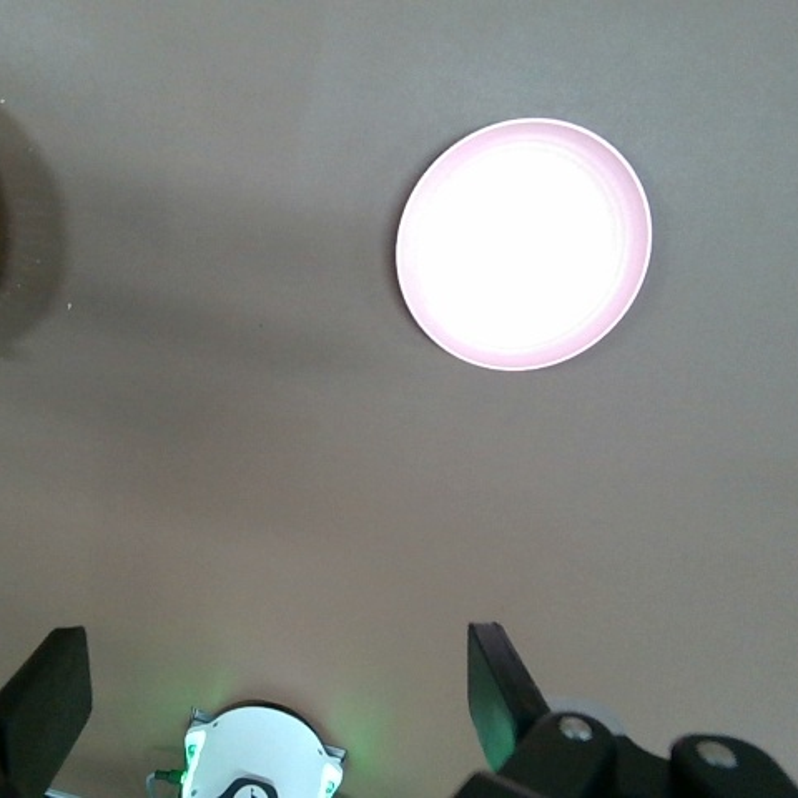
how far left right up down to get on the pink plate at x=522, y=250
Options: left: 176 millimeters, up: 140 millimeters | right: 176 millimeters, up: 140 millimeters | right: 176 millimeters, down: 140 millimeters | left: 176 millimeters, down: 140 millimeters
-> right: 176 millimeters, up: 140 millimeters
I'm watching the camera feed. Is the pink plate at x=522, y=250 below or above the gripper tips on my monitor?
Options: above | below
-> above
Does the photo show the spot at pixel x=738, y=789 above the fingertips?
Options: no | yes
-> no
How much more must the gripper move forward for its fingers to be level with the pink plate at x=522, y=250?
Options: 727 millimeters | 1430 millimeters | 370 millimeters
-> 370 millimeters
